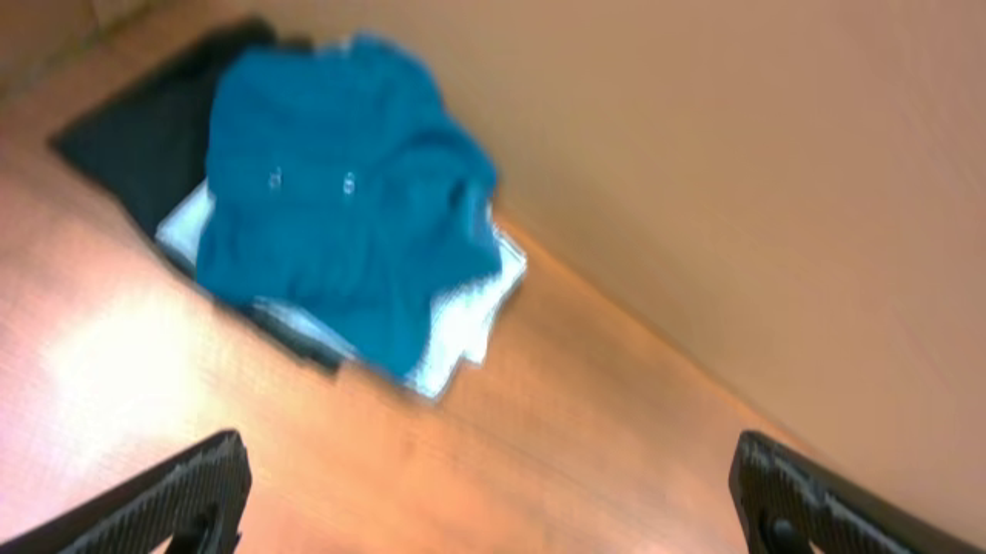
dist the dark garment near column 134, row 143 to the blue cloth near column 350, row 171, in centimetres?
18.1 centimetres.

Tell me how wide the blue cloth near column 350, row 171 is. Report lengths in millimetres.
282 millimetres.

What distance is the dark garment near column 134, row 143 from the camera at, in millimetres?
422 millimetres.

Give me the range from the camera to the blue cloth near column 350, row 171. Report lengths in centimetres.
44.5 centimetres.

